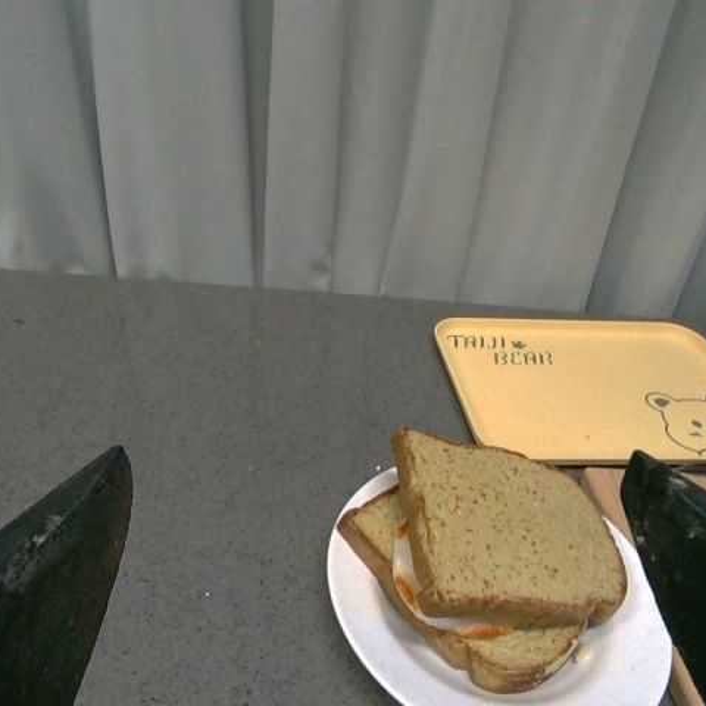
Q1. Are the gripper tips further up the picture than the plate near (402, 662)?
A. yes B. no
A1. A.

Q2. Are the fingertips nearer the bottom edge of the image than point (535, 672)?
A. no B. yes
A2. A.

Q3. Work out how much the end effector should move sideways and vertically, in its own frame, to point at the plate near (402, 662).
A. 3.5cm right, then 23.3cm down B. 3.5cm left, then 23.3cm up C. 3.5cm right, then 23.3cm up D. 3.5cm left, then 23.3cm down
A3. A.

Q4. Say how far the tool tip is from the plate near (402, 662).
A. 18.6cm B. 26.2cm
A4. B.

